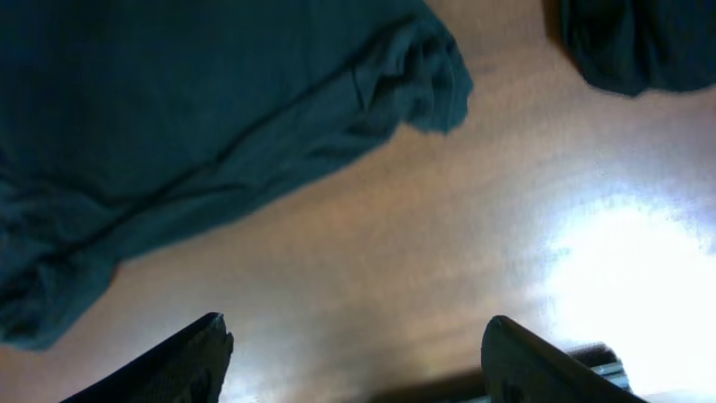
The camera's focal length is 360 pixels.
Looking at this photo, is the spot at 520,343 farther from the camera than the spot at 660,215? Answer yes or no.
no
How far apart are the spot at 660,215 and the spot at 523,252 in real space, point to point? Round it.
13 cm
What is the direct line distance between the spot at 611,34 and the spot at 520,343? Round it.
32 cm
the depth at the spot at 523,252? Round it.
38 cm
Is the spot at 611,34 out past 40 cm from the camera? Answer yes or no.
no
